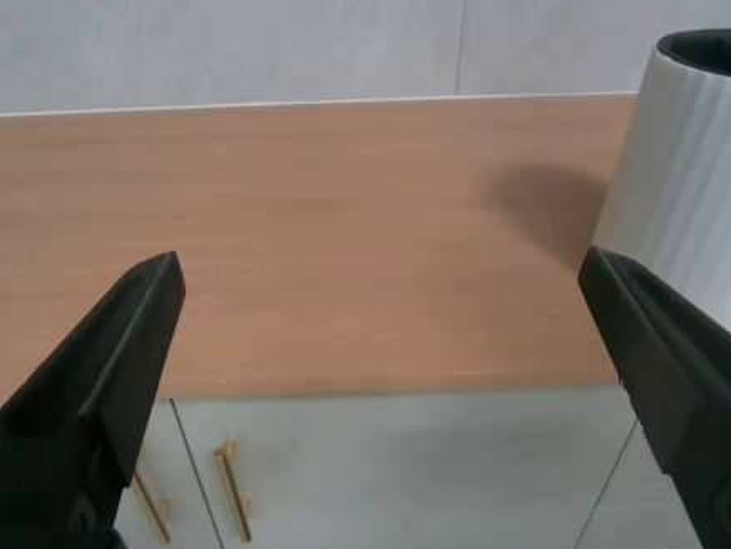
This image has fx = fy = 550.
**How far does the camera sit from the holder at (730, 168)?**
approx. 0.374 m

**I need to know: is the spot at pixel (556, 539) nearer the camera than the spot at pixel (122, 99) is? (yes/no)**
yes

**Is it more than 1 m from the camera to the spot at pixel (39, 310)? (yes/no)**
no

**The spot at pixel (450, 524) or the spot at pixel (173, 74): which one is nearer the camera?**
the spot at pixel (450, 524)

